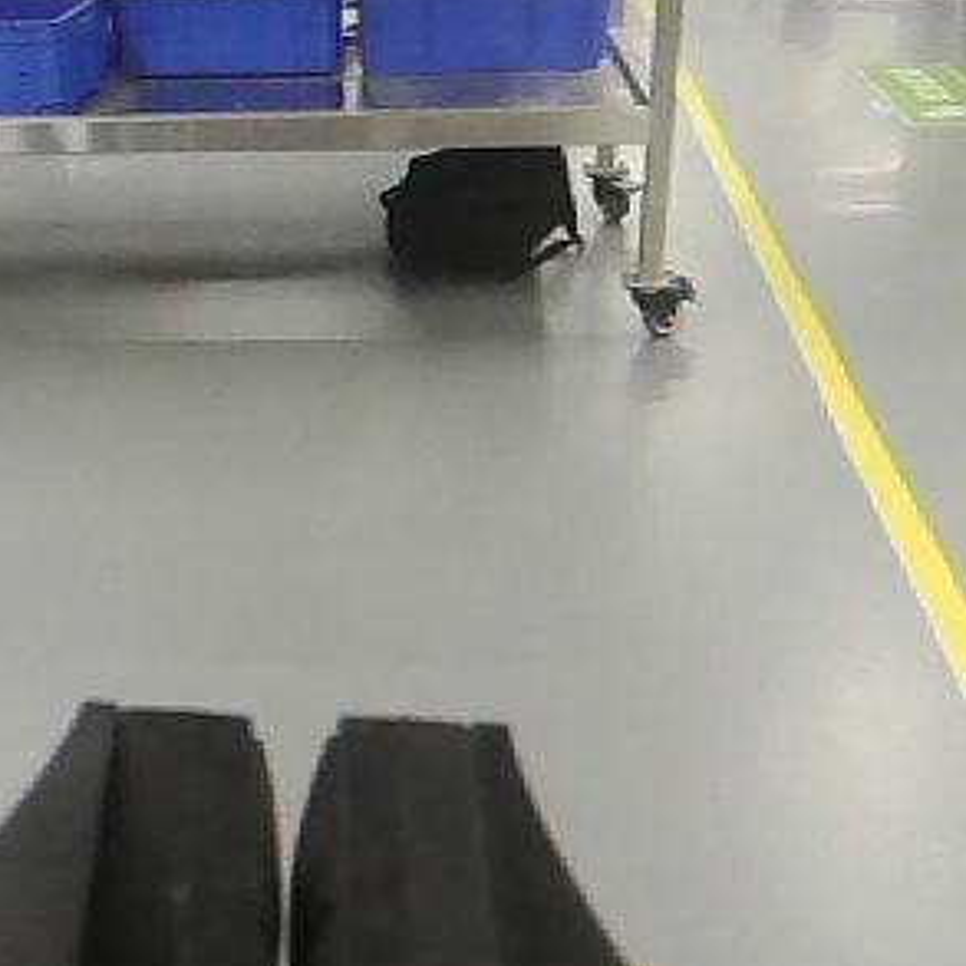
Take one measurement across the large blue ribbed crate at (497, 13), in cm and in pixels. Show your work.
Real size ≈ 43.1 cm
Endpoints: (361, 13), (608, 13)
Apparent size = 608 - 361 = 247 px
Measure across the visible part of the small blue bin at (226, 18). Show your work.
Real size ≈ 40.5 cm
Endpoints: (117, 18), (341, 18)
Apparent size = 341 - 117 = 224 px
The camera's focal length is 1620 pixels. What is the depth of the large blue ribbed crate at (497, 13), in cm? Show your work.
Distance from the camera = focal length × real size / apparent size = 1620 × 43.1 / 247 = 282.7 cm
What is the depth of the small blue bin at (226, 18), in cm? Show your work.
Distance from the camera = focal length × real size / apparent size = 1620 × 40.5 / 224 = 292.9 cm
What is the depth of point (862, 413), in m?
2.409
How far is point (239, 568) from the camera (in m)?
2.020
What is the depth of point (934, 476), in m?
2.219
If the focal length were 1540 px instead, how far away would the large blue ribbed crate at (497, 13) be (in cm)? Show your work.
Distance from the camera = focal length × real size / apparent size = 1540 × 43.1 / 247 = 268.7 cm
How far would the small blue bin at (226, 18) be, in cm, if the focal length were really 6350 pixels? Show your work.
Distance from the camera = focal length × real size / apparent size = 6350 × 40.5 / 224 = 1148.1 cm
